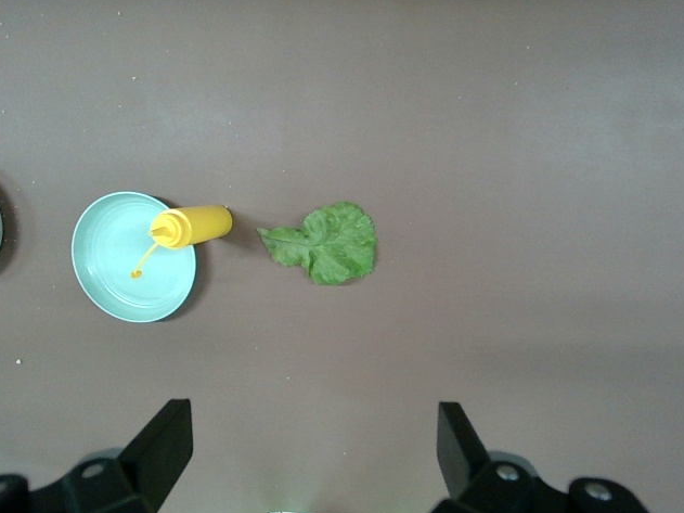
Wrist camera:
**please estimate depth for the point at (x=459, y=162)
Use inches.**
About 22.1 in.

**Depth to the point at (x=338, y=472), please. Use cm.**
About 66.5 cm.

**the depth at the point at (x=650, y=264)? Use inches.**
About 21.6 in.

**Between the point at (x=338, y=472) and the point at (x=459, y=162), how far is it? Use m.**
About 0.509 m.

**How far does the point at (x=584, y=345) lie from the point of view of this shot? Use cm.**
About 57.9 cm.

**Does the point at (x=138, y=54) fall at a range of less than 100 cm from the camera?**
Yes.

